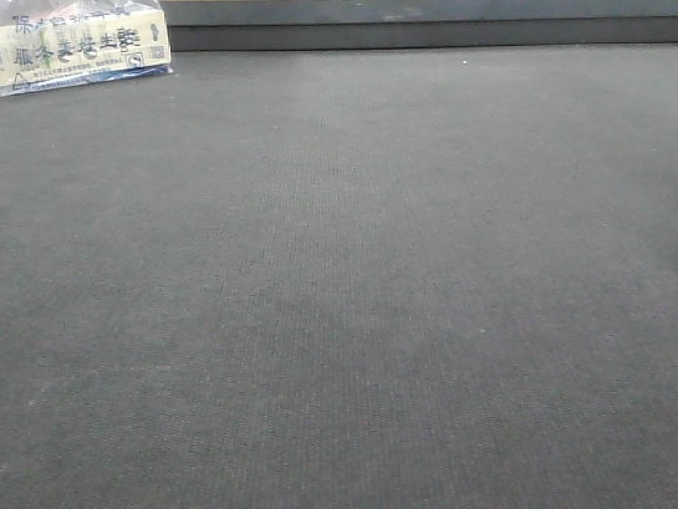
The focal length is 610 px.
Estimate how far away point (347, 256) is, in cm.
38.3
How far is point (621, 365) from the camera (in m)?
0.282
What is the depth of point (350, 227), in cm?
42.5
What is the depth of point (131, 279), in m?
0.362
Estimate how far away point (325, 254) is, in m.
0.388
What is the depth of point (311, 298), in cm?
34.3
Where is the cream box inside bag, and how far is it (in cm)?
(66, 51), 79.4 cm
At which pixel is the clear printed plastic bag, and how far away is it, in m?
(41, 20), 0.766 m
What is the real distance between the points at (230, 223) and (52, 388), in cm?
17.9
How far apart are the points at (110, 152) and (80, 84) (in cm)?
29.6
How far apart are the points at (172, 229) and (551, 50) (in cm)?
75.2
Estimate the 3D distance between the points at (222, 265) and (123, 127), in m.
0.331
